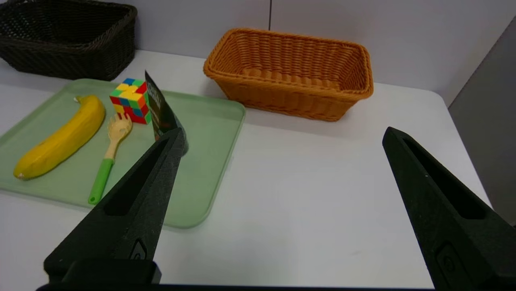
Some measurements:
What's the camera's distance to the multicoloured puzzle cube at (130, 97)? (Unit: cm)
Approximately 43.0 centimeters.
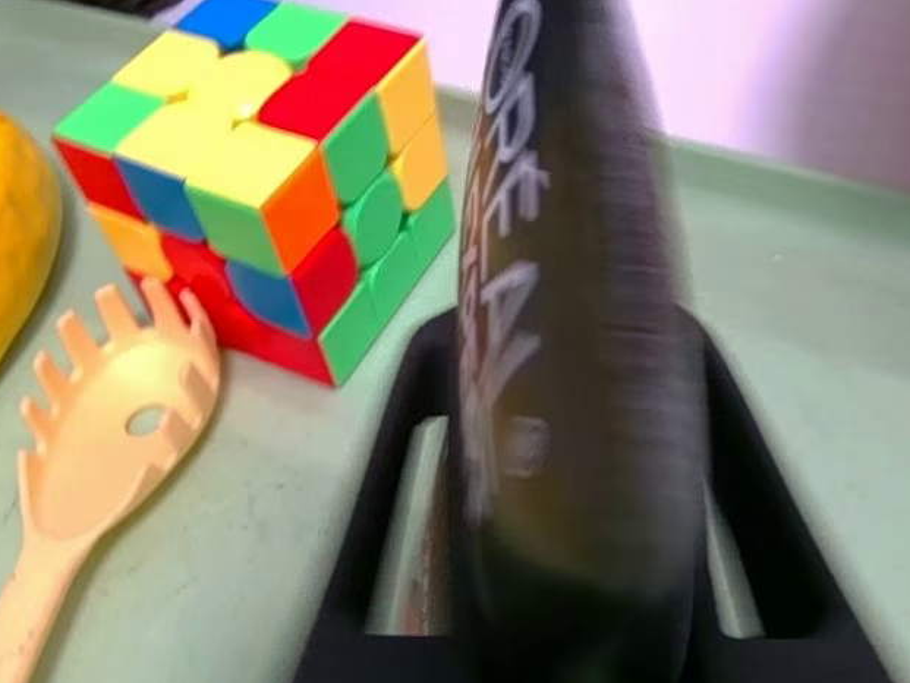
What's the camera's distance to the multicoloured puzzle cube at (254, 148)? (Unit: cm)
Approximately 17.5 centimeters.
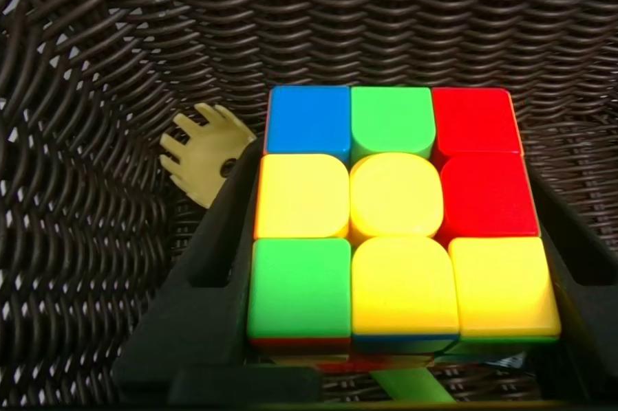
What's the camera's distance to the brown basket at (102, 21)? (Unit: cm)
Approximately 14.6 centimeters.
